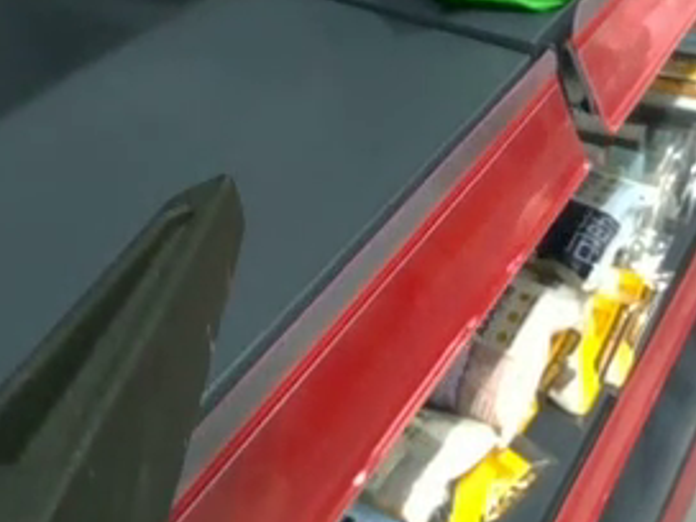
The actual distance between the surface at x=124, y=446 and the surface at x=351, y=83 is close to twenty-two centimetres.
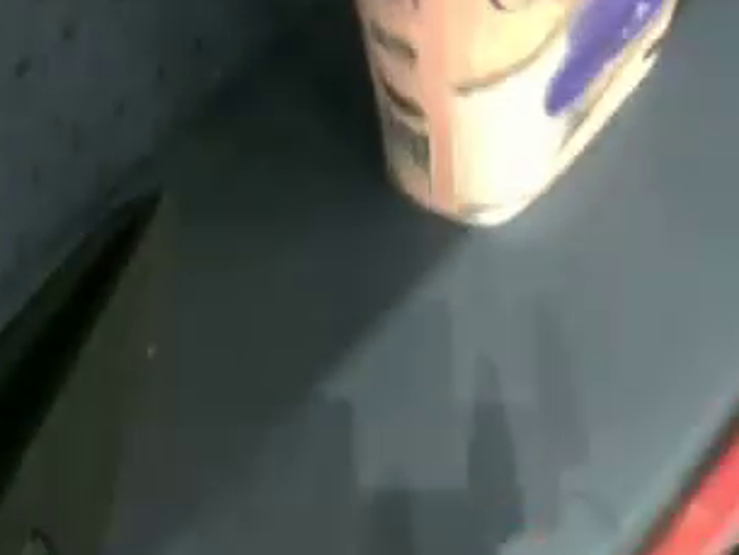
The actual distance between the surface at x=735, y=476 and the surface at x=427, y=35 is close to twenty-one centimetres.
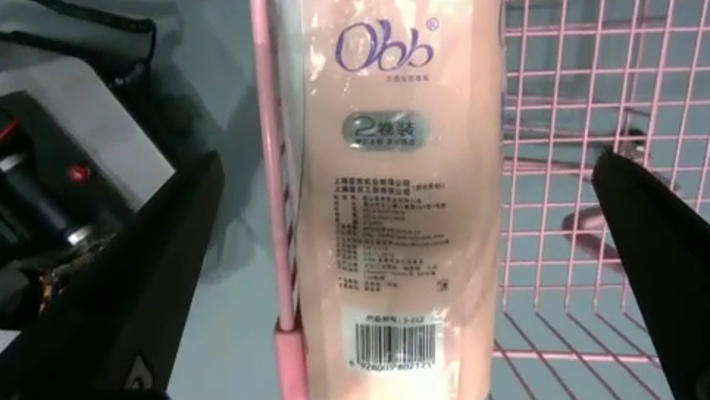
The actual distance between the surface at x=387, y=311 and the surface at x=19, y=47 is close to seventy-one centimetres.
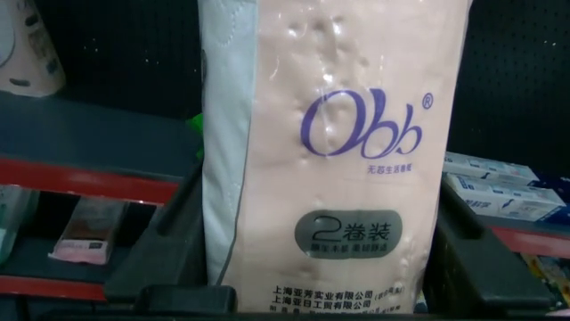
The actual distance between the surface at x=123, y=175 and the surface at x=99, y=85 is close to twenty-four centimetres.
